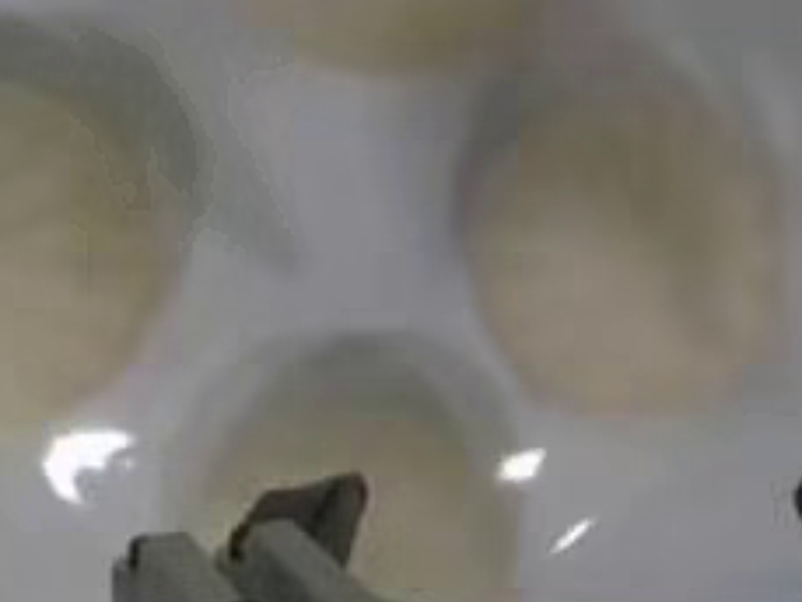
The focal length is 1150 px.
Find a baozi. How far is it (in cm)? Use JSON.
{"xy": [607, 236], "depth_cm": 30.6}
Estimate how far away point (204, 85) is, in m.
0.282
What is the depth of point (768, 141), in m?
0.312
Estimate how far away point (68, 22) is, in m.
0.273
